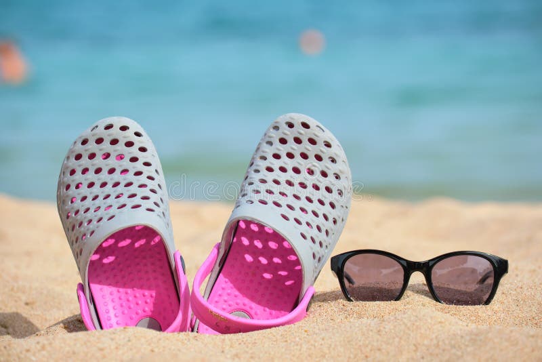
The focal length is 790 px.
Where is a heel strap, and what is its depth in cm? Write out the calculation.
Pixel: (232, 320)
Edge pixels: (190, 296), (299, 320)
Size in the image = √((299 − 190)² + (320 − 296)²) = 112 px
Physical size ≈ 8.2 cm
Depth = focal length × physical size ÷ size in the image = 790 × 8.2 ÷ 112 = 57.8 cm
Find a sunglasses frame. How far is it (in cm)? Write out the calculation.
Pixel: (419, 268)
Edge pixels: (331, 266), (507, 270)
Size in the image = √((507 − 331)² + (270 − 266)²) = 176 px
Physical size ≈ 14.3 cm
Depth = focal length × physical size ÷ size in the image = 790 × 14.3 ÷ 176 = 64.2 cm
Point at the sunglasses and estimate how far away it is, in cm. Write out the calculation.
Pixel: (437, 274)
Edge pixels: (331, 270), (502, 276)
Size in the image = √((502 − 331)² + (276 − 270)²) = 171 px
Physical size ≈ 13.9 cm
Depth = focal length × physical size ÷ size in the image = 790 × 13.9 ÷ 171 = 64.2 cm
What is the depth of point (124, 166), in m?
0.666
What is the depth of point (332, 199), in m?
0.670
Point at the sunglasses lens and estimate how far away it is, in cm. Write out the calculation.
Pixel: (463, 280)
Edge pixels: (431, 280), (494, 279)
Size in the image = √((494 − 431)² + (280 − 279)²) = 63 px
Physical size ≈ 5.1 cm
Depth = focal length × physical size ÷ size in the image = 790 × 5.1 ÷ 63 = 64.0 cm
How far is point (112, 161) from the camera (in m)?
0.667
